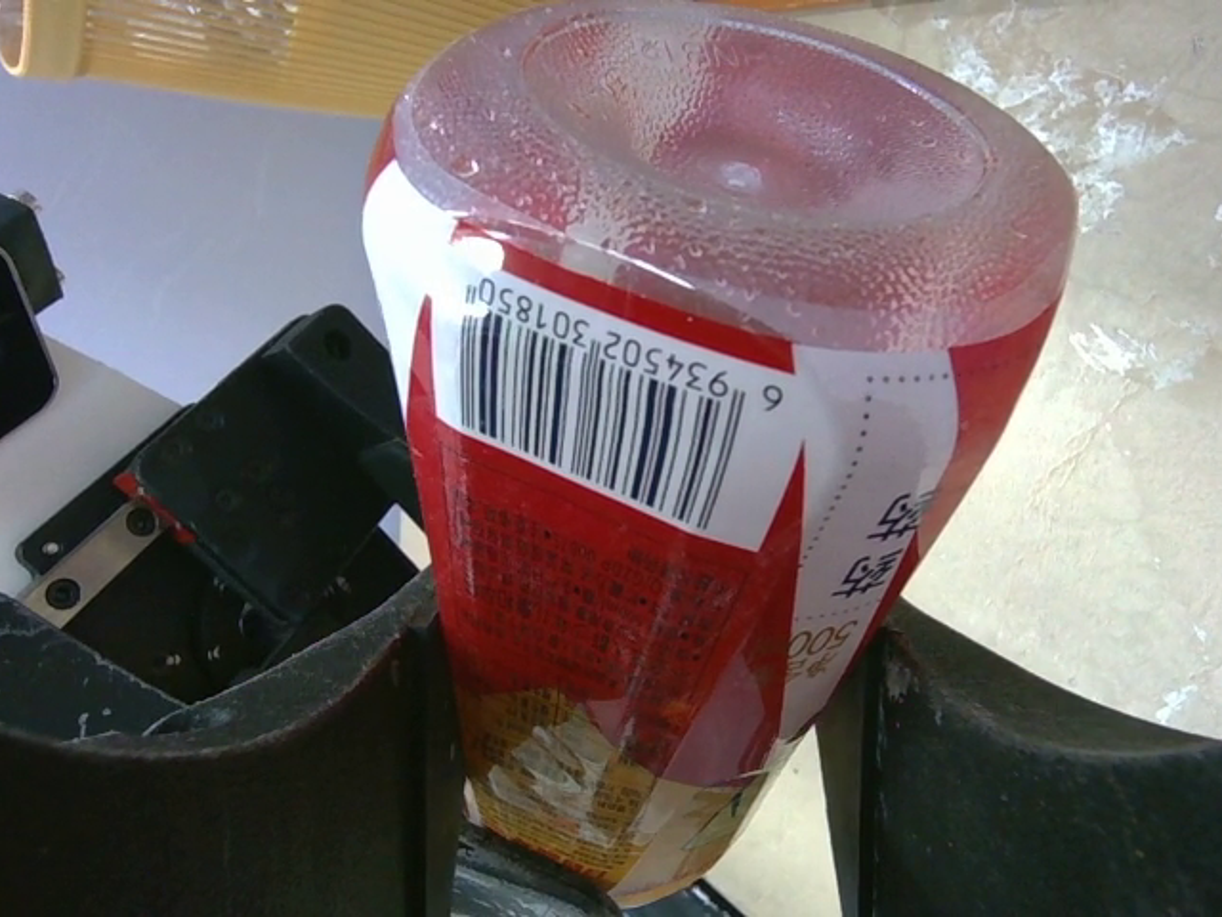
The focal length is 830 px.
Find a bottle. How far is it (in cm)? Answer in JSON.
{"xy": [720, 230], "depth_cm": 6.6}
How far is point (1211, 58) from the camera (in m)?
0.277
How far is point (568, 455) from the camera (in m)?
0.072
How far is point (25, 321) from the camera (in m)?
0.162
